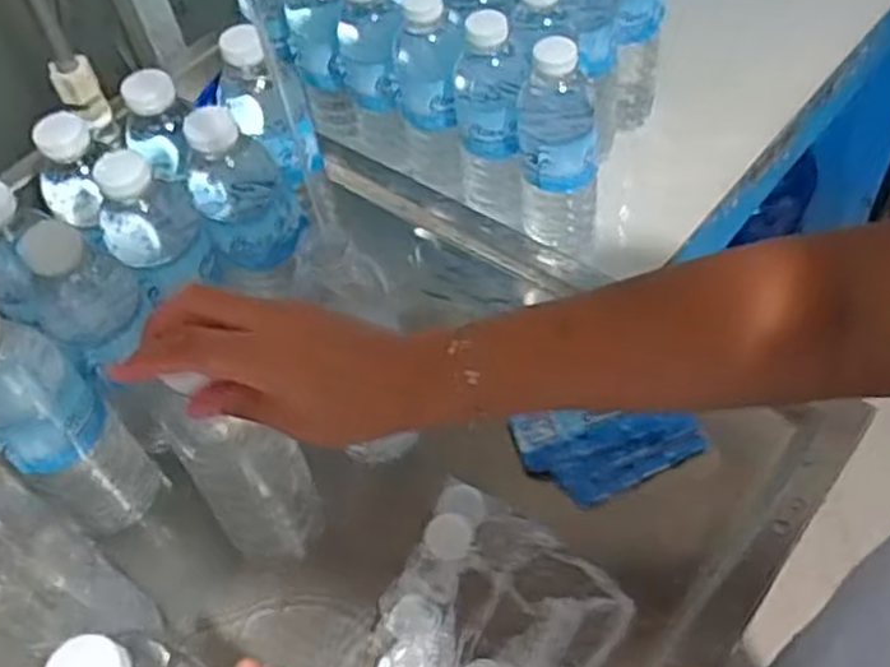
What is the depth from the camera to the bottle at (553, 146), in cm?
66.7
